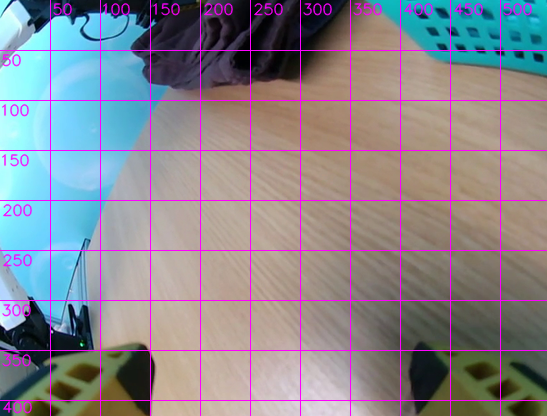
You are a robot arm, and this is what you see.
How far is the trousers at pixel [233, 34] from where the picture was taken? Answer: ~22.1 cm.
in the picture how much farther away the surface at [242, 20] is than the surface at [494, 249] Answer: ~12.1 cm.
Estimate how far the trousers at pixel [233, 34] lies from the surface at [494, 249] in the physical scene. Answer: ~24.0 cm.
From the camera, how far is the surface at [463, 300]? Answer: ~9.4 cm.
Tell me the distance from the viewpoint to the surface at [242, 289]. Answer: ~18.0 cm.
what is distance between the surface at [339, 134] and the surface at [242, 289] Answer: ~11.0 cm.
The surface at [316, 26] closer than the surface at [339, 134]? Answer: No.
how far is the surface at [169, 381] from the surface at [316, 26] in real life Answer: ~31.2 cm.
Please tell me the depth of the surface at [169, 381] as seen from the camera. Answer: ~19.9 cm.
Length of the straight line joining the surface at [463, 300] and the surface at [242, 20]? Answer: ~24.7 cm.
